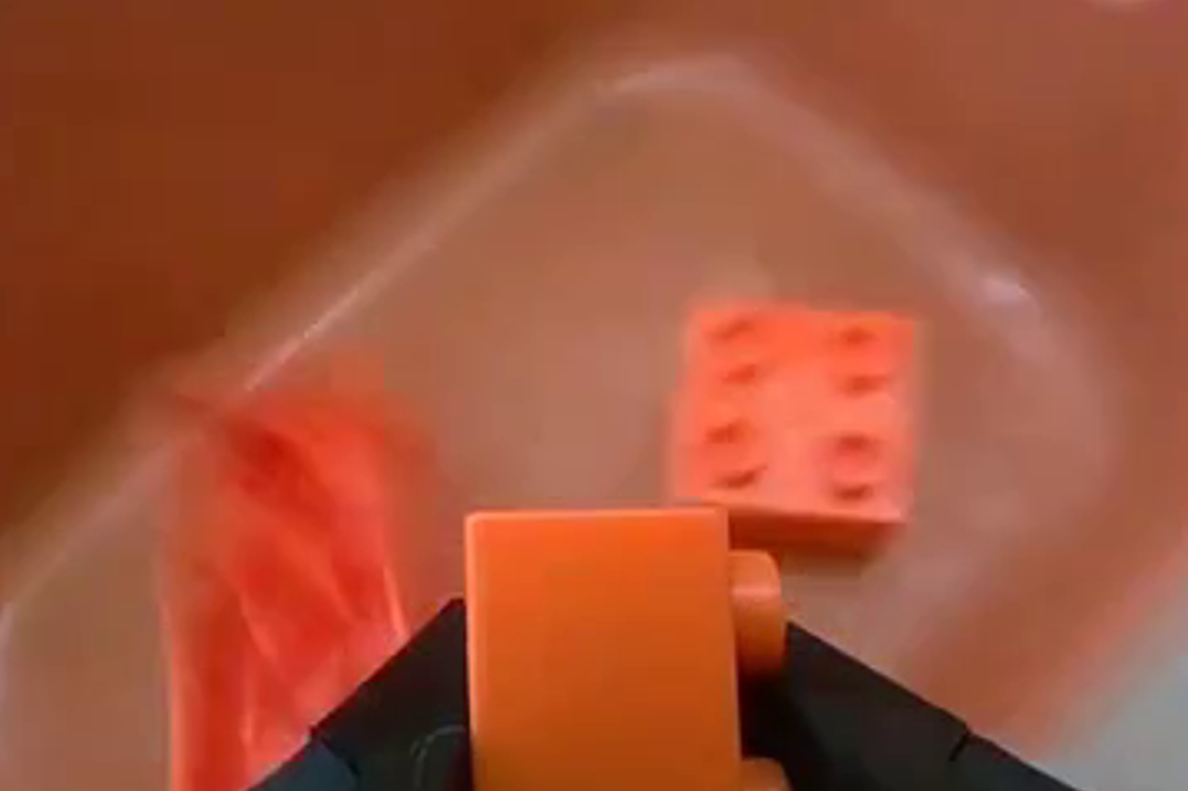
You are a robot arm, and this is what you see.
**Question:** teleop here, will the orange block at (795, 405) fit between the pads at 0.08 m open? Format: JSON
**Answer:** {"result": true}

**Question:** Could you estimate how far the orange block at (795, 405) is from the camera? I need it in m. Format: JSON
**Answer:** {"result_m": 0.153}

